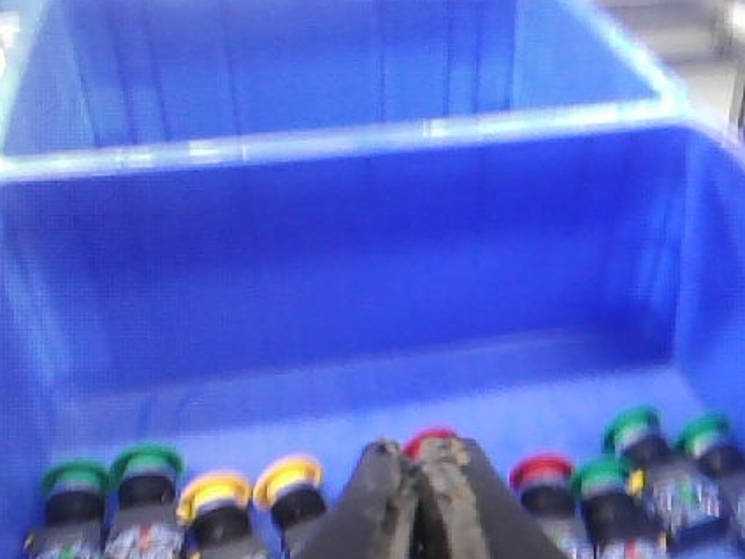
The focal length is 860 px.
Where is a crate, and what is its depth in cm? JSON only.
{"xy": [143, 67], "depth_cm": 72.4}
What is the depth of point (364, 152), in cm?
48.7
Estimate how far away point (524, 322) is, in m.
0.592
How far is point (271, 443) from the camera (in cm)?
52.2
